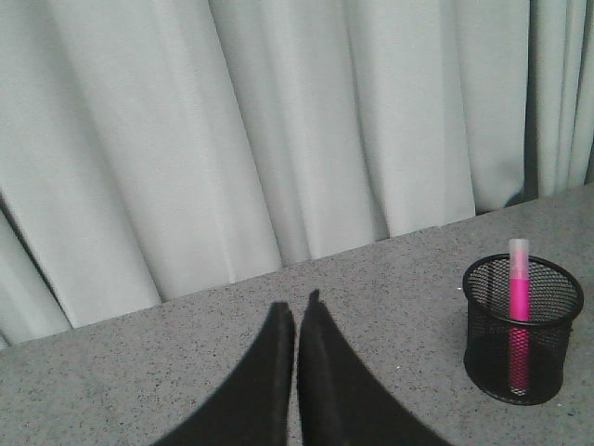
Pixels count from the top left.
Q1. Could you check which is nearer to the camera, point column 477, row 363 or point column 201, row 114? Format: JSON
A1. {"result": "point column 477, row 363"}

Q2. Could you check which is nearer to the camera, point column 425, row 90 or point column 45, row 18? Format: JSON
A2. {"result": "point column 45, row 18"}

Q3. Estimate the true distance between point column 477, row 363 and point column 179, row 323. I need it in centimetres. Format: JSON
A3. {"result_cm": 32.4}

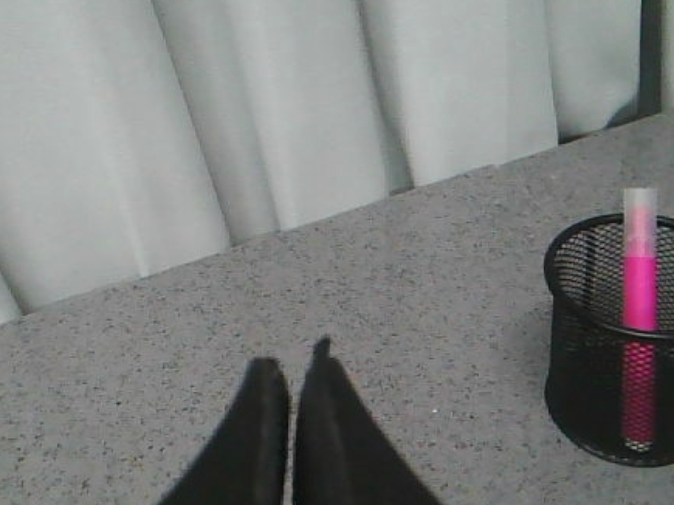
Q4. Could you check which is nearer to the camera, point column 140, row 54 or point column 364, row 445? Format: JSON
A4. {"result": "point column 364, row 445"}

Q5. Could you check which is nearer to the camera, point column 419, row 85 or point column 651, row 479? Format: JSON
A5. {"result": "point column 651, row 479"}

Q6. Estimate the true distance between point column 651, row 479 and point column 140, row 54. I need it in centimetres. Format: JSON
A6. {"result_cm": 36.4}

